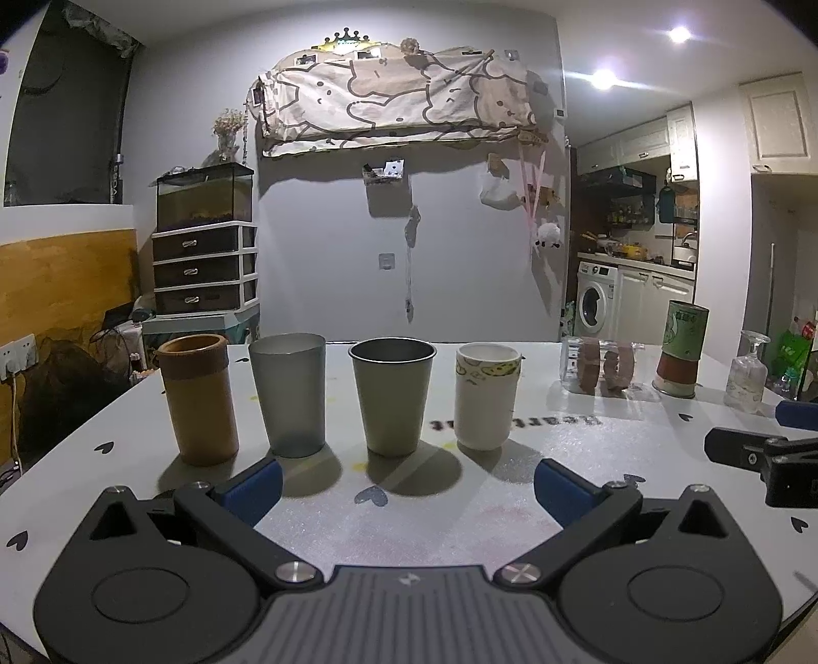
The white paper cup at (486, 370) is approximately 0.059 m in width.
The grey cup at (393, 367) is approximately 0.066 m in width.
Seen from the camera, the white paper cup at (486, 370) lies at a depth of 0.345 m.
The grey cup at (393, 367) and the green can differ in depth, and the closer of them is the grey cup.
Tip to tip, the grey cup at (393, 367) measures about 0.121 m.
